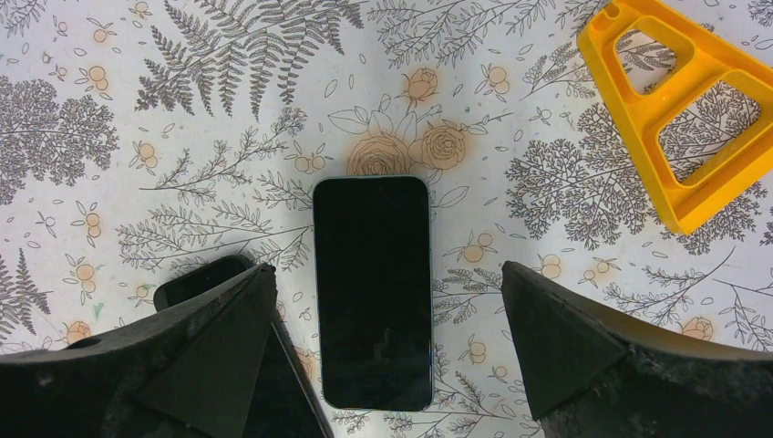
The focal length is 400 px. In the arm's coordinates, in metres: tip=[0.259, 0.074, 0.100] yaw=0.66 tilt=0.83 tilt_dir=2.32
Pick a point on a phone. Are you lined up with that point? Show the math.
Phone: pixel (371, 210)
Going straight down, the gripper lands at: (404, 246)
Offset right in the picture ≈ -0.020 m
Offset up in the picture ≈ 0.022 m
Picture right, in the arm's axes = (cos(yaw), sin(yaw)) = (cos(0.66), sin(0.66)) = (0.790, 0.613)
Picture up, in the arm's axes = (-sin(yaw), cos(yaw)) = (-0.613, 0.790)
Move = offset right × picture right + offset up × picture up = -0.020 × (0.790, 0.613) + 0.022 × (-0.613, 0.790) = (-0.029, 0.005) m
Goal = tip + move = (0.259, 0.074) + (-0.029, 0.005) = (0.230, 0.079) m
Length of the move = √((-0.029)² + 0.005²) = 0.029 m
Lined up (within 0.02 m)? 0.029 ≥ 0.02, so no
